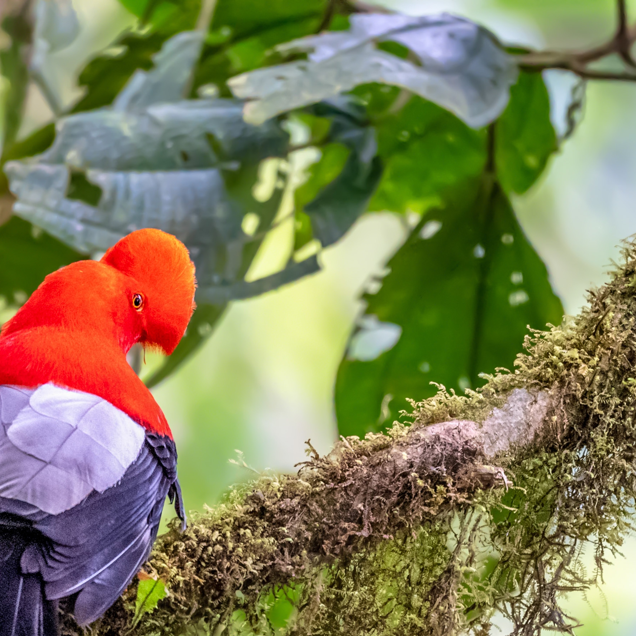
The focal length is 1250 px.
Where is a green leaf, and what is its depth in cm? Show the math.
Position in the image: (363, 60)
Endpoints: (227, 82), (513, 60)
Apparent span = sqrt((513 - 227)^2 + (82 - 60)^2) = 287 px
Actual span ≈ 20.9 cm
Distance = focal length * actual span / apparent span = 1250 * 20.9 / 287 = 91.0 cm
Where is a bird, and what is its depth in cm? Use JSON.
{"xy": [56, 461], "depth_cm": 68.7}
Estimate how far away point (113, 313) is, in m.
0.84
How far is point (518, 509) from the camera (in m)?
0.74
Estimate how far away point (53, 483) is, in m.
0.68
